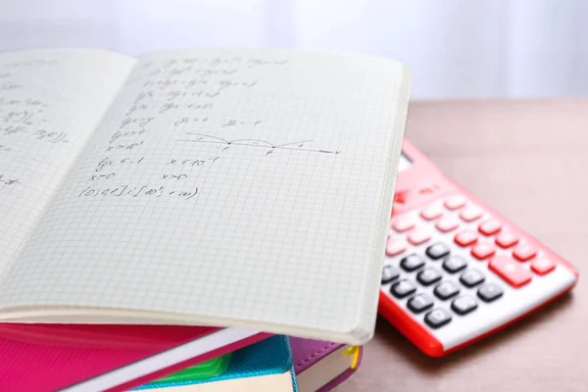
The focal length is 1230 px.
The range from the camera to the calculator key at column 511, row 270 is 0.626 m.
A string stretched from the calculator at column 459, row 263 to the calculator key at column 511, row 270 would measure 0.027 m.
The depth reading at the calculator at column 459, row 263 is 0.629 m.
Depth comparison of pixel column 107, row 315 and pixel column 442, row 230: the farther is pixel column 442, row 230.
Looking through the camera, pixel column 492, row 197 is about 0.719 m away.
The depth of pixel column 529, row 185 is 0.727 m.
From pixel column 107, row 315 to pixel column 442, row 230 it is 0.214 m.
